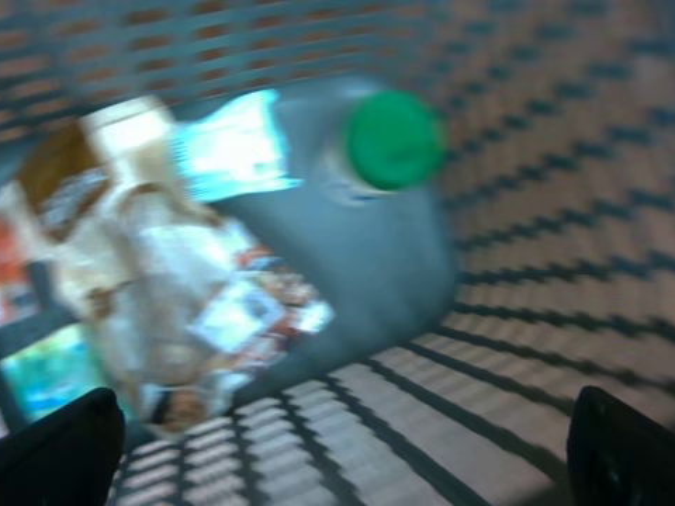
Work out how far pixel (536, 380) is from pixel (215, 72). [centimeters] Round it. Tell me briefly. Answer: The actual distance between pixel (536, 380) and pixel (215, 72) is close to 28 cm.
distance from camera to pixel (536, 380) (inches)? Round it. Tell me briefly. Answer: Seen from the camera, pixel (536, 380) lies at a depth of 10 in.
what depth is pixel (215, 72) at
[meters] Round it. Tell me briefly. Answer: The estimated depth of pixel (215, 72) from the camera is 0.31 m.
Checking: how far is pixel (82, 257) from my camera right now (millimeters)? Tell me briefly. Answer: The z-distance from the camera to pixel (82, 257) is 293 mm.
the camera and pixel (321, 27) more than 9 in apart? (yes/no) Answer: Yes.
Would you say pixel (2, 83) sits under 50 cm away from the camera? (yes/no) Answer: Yes.
